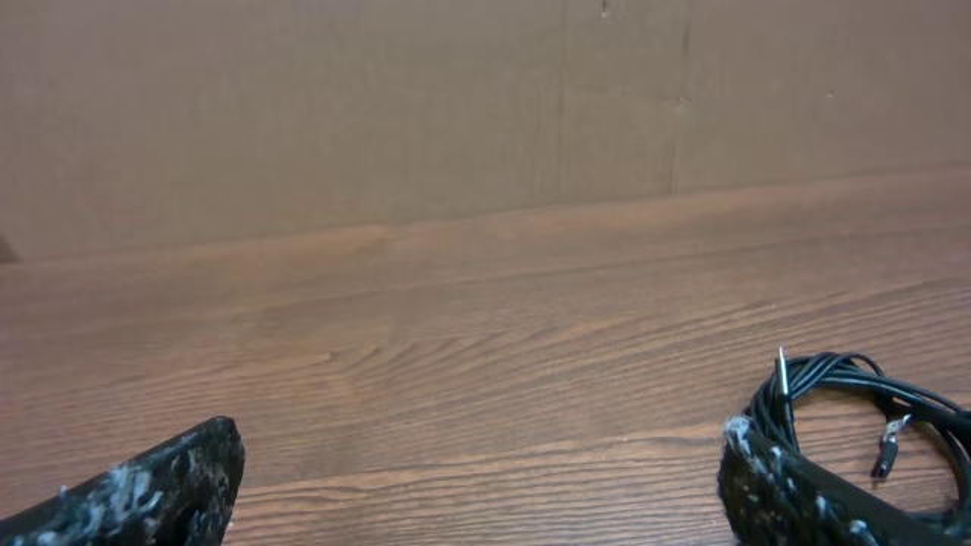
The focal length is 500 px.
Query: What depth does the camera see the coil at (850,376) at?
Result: Roughly 31.3 cm from the viewpoint.
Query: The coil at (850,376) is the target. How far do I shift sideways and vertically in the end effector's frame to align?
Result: It's 23.4 cm to the right and 12.5 cm down in the gripper's frame.
